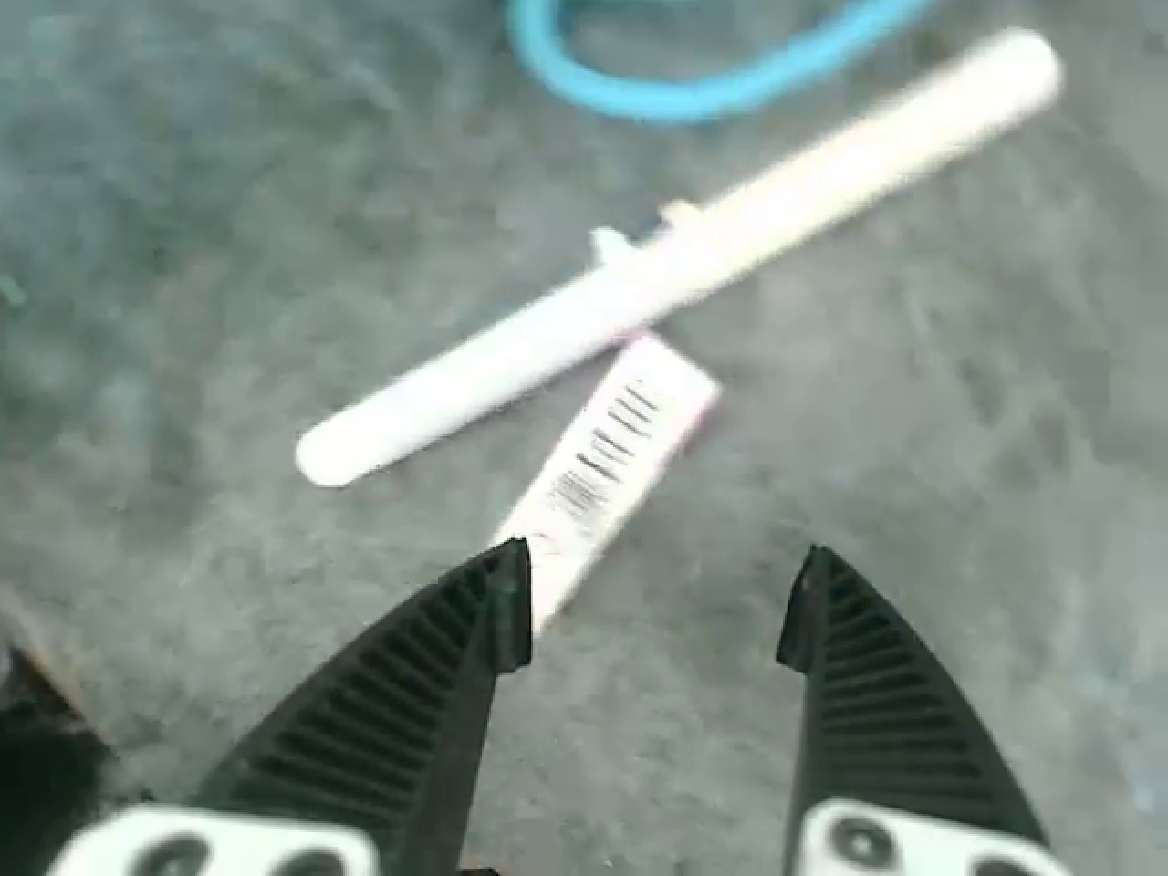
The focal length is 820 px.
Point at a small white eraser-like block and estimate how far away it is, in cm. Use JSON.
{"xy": [654, 396], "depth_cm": 13.6}
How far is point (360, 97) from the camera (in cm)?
13.7
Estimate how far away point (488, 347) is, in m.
0.142
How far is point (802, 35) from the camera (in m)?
0.136
